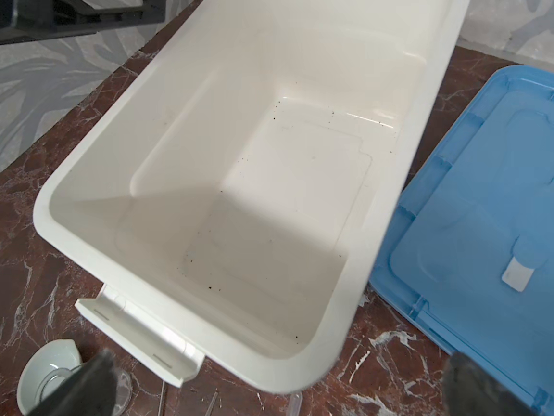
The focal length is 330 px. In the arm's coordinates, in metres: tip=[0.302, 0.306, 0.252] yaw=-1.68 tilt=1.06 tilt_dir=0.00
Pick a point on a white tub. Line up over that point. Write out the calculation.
White tub: at (219, 201)
Spot straight below the gripper: (302, 382)
Error right in the picture ≈ -0.116 m
Error up in the picture ≈ 0.197 m
Picture right, in the arm's axes = (cos(yaw), sin(yaw)) = (cos(-1.68), sin(-1.68)) = (-0.109, -0.994)
Picture up, in the arm's axes = (-sin(yaw), cos(yaw)) = (0.994, -0.109)
Move = error right × picture right + error up × picture up = -0.116 × (-0.109, -0.994) + 0.197 × (0.994, -0.109) = (0.208, 0.094) m
Goal = tip + move = (0.302, 0.306) + (0.208, 0.094) = (0.510, 0.400) m
Distance to move = √(0.208² + 0.094²) = 0.228 m
Lined up already (within 0.02 m)? 0.228 ≥ 0.02, so no
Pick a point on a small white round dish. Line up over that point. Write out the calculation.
Small white round dish: at (52, 363)
Spot straight below the gripper: (302, 382)
Error right in the picture ≈ -0.277 m
Error up in the picture ≈ 0.029 m
Picture right, in the arm's axes = (cos(yaw), sin(yaw)) = (cos(-1.68), sin(-1.68)) = (-0.109, -0.994)
Picture up, in the arm's axes = (-sin(yaw), cos(yaw)) = (0.994, -0.109)
Move = error right × picture right + error up × picture up = -0.277 × (-0.109, -0.994) + 0.029 × (0.994, -0.109) = (0.059, 0.272) m
Goal = tip + move = (0.302, 0.306) + (0.059, 0.272) = (0.361, 0.578) m
Distance to move = √(0.059² + 0.272²) = 0.278 m
Lined up already (within 0.02 m)? 0.278 ≥ 0.02, so no
